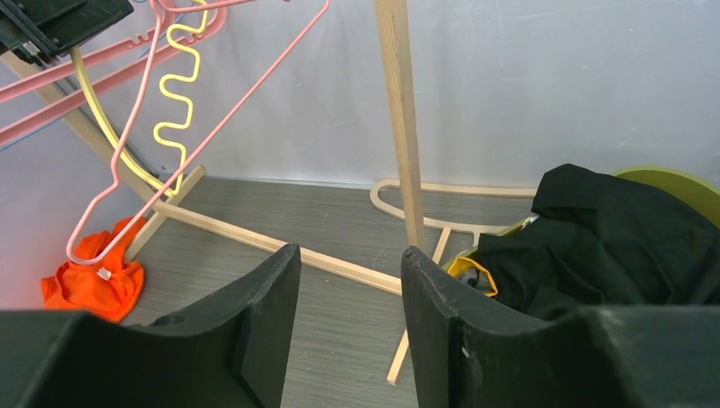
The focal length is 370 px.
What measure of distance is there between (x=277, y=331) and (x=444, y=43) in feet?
1.641

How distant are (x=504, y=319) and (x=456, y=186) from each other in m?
0.662

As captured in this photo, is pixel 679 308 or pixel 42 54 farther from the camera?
pixel 42 54

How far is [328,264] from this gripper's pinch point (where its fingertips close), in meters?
0.494

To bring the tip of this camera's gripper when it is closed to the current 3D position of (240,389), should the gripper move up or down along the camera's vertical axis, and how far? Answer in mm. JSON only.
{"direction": "down", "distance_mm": 18}

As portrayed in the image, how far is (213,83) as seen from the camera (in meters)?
0.660

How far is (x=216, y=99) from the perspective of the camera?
0.689m

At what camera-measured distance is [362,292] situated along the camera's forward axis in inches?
24.33

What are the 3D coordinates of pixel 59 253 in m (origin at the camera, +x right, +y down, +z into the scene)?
(-0.608, 0.093, 0.746)

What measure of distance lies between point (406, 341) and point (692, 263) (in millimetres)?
344

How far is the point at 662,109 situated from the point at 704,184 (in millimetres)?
123

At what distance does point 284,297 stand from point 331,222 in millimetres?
607

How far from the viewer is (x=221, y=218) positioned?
783 mm

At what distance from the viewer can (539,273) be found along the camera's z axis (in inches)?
15.61

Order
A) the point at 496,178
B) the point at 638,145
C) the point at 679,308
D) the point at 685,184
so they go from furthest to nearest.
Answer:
1. the point at 496,178
2. the point at 638,145
3. the point at 685,184
4. the point at 679,308

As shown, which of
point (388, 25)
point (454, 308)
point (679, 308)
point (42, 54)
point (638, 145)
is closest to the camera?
point (679, 308)

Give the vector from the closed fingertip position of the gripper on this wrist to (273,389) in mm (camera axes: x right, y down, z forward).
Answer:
(-20, 32, -48)

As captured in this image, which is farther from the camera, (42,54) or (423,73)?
(423,73)

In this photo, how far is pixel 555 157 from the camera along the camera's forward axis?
2.001 ft

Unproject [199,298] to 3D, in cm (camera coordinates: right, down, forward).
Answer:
(-28.7, 16.5, 67.1)

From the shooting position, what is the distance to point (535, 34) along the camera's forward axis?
1.531 ft

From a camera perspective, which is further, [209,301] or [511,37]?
[511,37]

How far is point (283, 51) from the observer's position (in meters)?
0.576

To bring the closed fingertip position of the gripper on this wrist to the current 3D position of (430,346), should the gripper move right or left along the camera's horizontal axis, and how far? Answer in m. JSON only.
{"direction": "right", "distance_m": 0.022}

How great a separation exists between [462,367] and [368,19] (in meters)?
0.526

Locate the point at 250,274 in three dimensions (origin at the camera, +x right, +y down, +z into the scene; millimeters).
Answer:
(-31, 20, 108)

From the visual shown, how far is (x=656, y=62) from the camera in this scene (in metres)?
0.457
